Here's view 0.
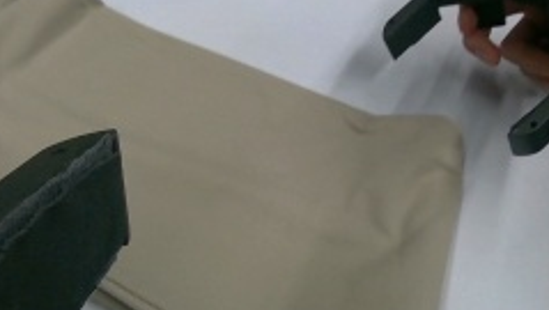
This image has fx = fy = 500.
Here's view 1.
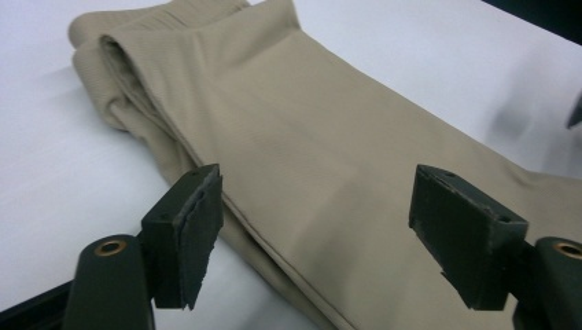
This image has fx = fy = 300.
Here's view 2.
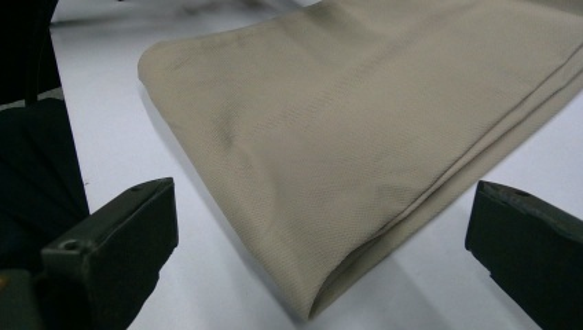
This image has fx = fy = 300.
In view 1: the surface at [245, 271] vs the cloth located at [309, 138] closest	The surface at [245, 271].
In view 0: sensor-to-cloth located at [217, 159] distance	26 centimetres.
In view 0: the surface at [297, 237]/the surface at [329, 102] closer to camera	The surface at [297, 237].
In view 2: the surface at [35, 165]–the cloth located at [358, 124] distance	30 centimetres.
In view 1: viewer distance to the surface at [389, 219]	15 centimetres.
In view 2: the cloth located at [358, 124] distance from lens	16 centimetres.
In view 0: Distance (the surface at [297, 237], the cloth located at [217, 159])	6 centimetres.
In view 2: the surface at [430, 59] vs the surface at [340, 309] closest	The surface at [340, 309].
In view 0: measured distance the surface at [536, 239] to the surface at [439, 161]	7 centimetres.
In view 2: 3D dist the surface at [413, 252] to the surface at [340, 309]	4 centimetres.
